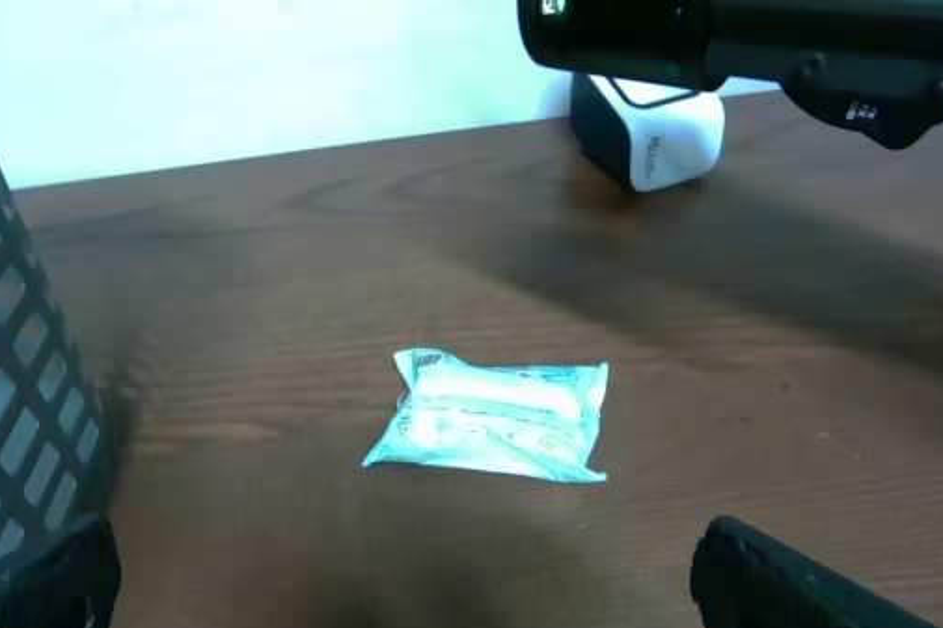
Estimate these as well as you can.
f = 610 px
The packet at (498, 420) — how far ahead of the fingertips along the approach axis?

7.7 inches.

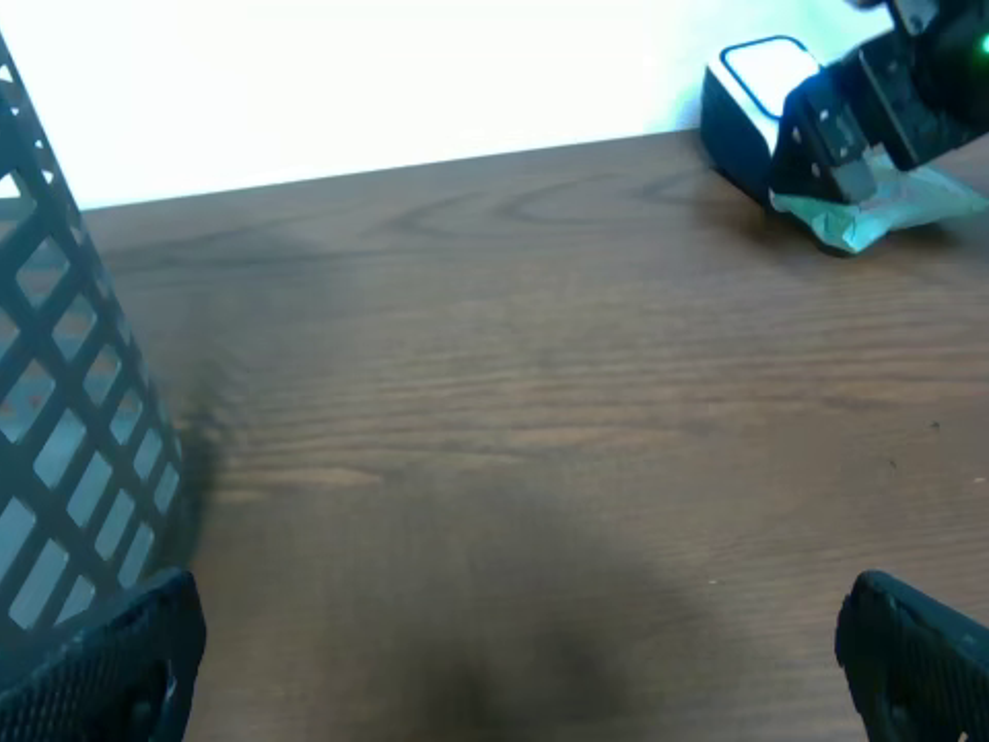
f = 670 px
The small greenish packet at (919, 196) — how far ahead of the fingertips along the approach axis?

14.4 inches.

